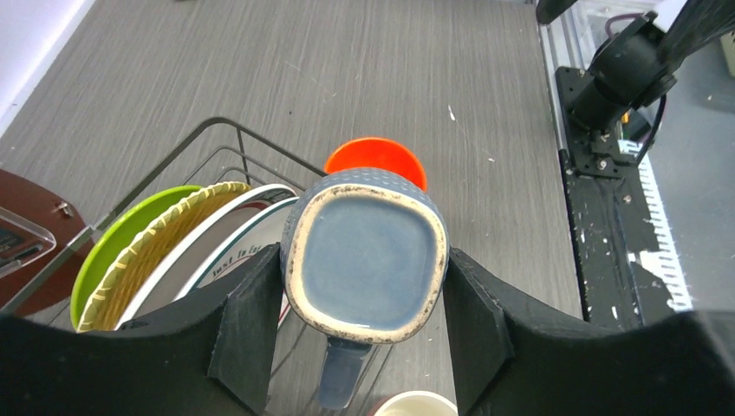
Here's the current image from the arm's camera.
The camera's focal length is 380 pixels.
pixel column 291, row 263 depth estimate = 109 millimeters
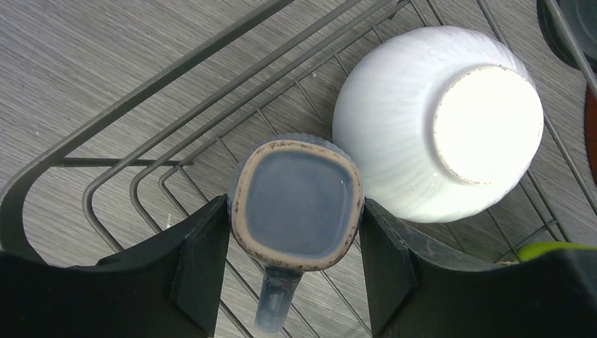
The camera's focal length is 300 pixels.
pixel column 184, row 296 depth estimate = 89 millimeters
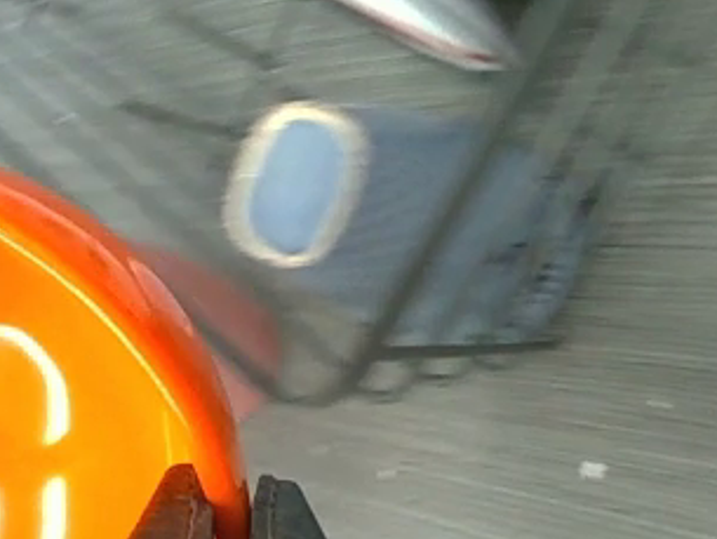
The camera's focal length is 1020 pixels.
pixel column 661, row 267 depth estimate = 321 millimeters
